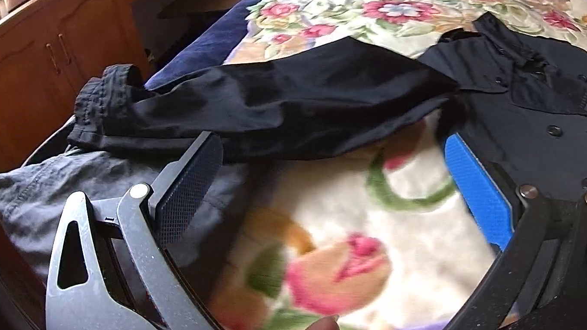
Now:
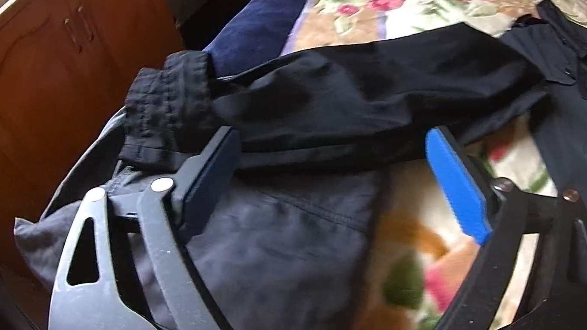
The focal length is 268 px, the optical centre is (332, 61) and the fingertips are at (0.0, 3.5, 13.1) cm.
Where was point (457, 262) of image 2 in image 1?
[320, 260]
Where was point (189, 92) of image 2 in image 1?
[114, 91]
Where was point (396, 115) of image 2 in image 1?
[270, 118]
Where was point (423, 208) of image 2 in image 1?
[298, 206]
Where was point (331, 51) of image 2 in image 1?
[233, 68]
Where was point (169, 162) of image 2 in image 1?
[98, 142]
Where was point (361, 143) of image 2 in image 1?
[233, 139]
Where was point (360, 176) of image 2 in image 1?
[231, 166]
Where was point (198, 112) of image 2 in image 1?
[118, 105]
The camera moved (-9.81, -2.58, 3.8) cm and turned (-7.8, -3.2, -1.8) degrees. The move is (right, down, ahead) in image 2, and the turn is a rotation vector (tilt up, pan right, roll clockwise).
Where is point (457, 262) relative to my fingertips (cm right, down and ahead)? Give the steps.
In image 1: (320, 260)
Lens distortion: too large to triangulate
Depth by eye ≈ 14.5 cm
Right of the camera ≈ 9.6 cm
Down from the camera ≈ 15.4 cm
Offset = (right, down, depth) - fingertips = (9.6, 15.4, 14.5) - (0.0, 3.5, 13.1) = (9.6, 11.9, 1.4) cm
Would closing now pinch that exact spot? no
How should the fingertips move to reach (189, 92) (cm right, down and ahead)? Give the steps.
In image 1: (114, 91)
Lens distortion: too large to triangulate
Depth by eye ≈ 16.6 cm
Right of the camera ≈ -10.0 cm
Down from the camera ≈ 2.2 cm
Offset = (right, down, depth) - fingertips = (-10.0, 2.2, 16.6) - (0.0, 3.5, 13.1) = (-10.0, -1.3, 3.5) cm
Would closing now pinch that exact spot? no
